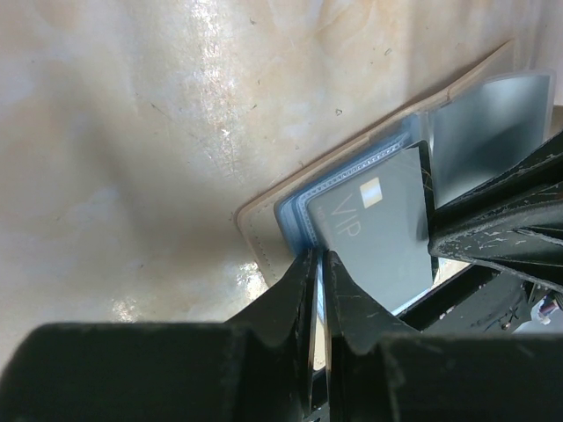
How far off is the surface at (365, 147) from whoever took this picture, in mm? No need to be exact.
144 mm.

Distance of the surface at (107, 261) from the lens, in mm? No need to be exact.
113 mm.

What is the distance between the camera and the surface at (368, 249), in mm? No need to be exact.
157 mm.

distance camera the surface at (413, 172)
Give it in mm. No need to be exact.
151 mm.

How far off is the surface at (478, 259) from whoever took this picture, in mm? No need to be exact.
161 mm.

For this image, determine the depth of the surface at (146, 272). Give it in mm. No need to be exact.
121 mm.

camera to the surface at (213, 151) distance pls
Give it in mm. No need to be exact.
115 mm.

